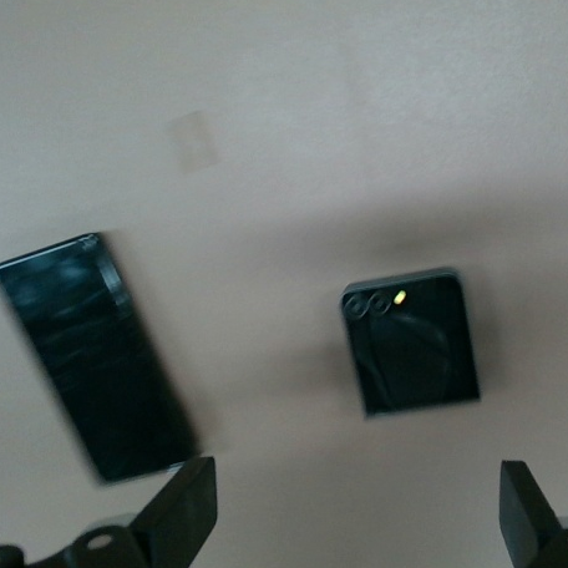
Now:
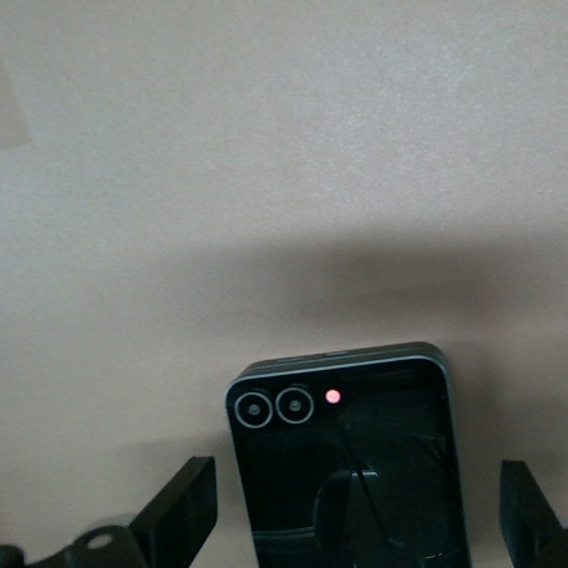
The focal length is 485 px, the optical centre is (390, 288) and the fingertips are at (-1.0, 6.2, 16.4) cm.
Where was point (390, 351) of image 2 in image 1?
[428, 269]
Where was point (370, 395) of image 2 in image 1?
[420, 296]
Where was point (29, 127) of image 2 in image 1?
[218, 154]
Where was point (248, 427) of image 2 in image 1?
[354, 318]
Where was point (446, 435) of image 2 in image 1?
[463, 318]
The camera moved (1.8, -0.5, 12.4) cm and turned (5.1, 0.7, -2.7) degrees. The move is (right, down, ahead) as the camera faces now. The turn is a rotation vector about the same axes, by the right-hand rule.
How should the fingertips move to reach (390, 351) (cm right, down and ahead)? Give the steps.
Same point in image 1: (428, 269)
Lens distortion: small
With the camera's turn undone = (428, 269) rotated by (-5.1, -0.7, 2.7) degrees = (422, 314)
Parallax in y = 314 − 351 = -37 px
Pixels from centre = 314 − 288 = 26 px
Depth = (focal length × move down − pixels from centre × move ahead) ÷ parallax = (485 × (-0.5) − 26 × 12.4) ÷ (-37) = (-242.5 − 322.4) ÷ (-37) = -564.9 ÷ (-37) = 15.3 cm
Right of the camera = (x − centre x) × depth ÷ focal length = (390 − 390) × 15.3 ÷ 485 = 0.0 cm
Down from the camera = (y − centre y) × depth ÷ focal length = (351 − 288) × 15.3 ÷ 485 = 2.0 cm
From the fingertips = (right, down, depth) − fingertips = (0.0, 2.0, 15.3) − (-1.0, 6.2, 16.4) = (1.0, -4.2, -1.1) cm
Between the fingers? no
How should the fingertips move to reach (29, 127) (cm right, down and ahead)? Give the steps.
Same point in image 1: (218, 154)
Lens distortion: small
With the camera's turn undone = (218, 154) rotated by (-5.1, -0.7, 2.7) degrees = (220, 191)
Parallax in x = 220 − 29 = 191 px
Pixels from centre = 220 − 390 = -170 px
Depth = (focal length × move right − pixels from centre × move ahead) ÷ parallax = (485 × 1.8 − (-170) × 12.4) ÷ 191 = (873 − (-2108)) ÷ 191 = 2981 ÷ 191 = 15.6 cm
Right of the camera ≈ -11.8 cm
Down from the camera ≈ -5.2 cm
From the fingertips = (right, down, depth) − fingertips = (-11.8, -5.2, 15.6) − (-1.0, 6.2, 16.4) = (-10.8, -11.4, -0.8) cm
Between the fingers? no
